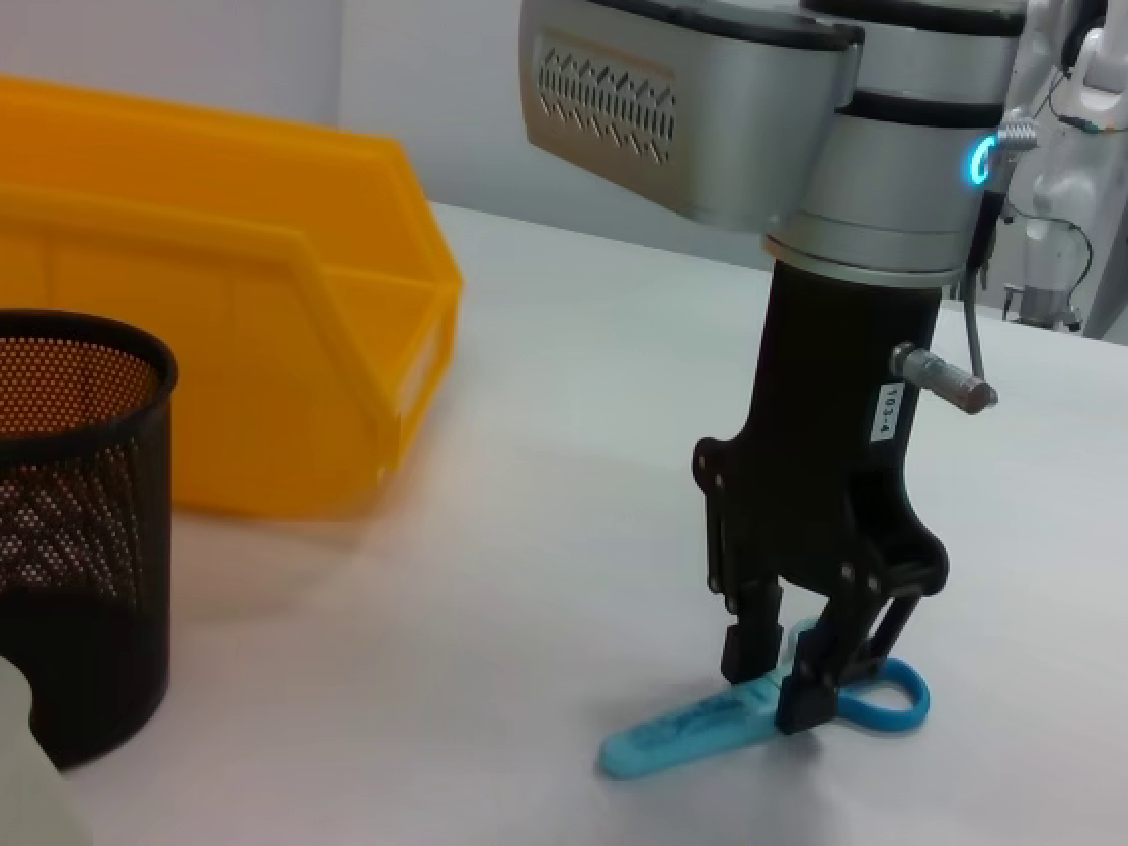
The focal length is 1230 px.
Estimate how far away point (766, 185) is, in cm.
27.4
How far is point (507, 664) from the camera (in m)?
0.407
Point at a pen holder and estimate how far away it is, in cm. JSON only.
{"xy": [55, 523], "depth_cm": 31.2}
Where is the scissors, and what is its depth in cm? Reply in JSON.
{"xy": [673, 735], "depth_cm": 37.7}
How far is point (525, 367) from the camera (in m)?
0.625
